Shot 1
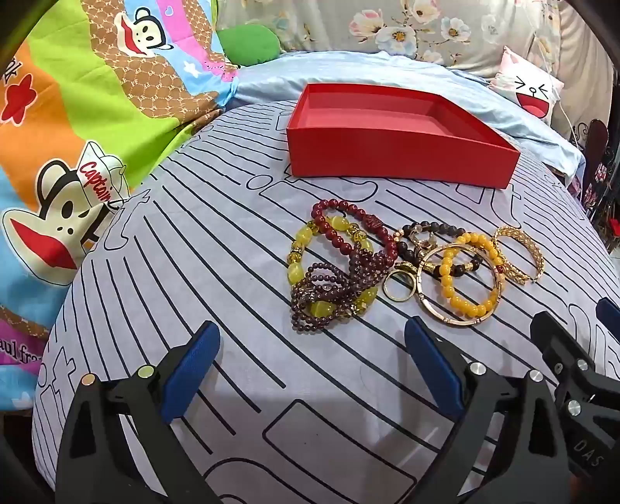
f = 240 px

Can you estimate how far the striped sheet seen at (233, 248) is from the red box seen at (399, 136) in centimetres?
15.8 cm

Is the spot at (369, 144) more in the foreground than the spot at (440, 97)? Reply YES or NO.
YES

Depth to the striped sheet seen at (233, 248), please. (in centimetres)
16.3 cm

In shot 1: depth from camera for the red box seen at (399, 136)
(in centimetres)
16.8 cm

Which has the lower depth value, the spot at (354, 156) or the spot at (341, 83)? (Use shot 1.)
The spot at (354, 156)

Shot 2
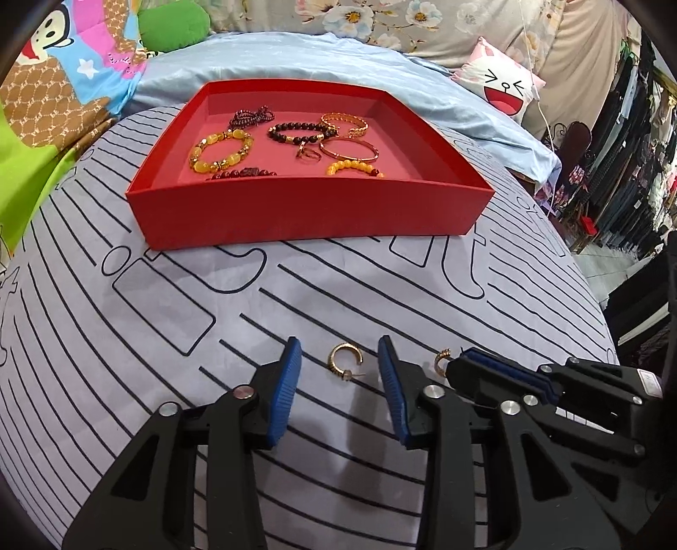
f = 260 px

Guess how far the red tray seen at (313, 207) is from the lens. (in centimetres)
13.9 cm

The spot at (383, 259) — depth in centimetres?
16.8 cm

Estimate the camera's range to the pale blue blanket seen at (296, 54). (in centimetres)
45.6 cm

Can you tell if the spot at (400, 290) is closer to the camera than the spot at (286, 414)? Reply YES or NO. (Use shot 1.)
NO

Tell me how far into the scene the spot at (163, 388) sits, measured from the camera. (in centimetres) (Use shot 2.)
9.7 cm

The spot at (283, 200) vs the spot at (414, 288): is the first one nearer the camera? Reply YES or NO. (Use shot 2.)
YES

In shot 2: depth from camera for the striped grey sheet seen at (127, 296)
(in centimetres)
11.6 cm

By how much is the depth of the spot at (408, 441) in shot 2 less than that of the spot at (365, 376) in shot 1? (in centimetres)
4.0 cm

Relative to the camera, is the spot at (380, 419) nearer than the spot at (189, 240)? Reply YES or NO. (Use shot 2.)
YES

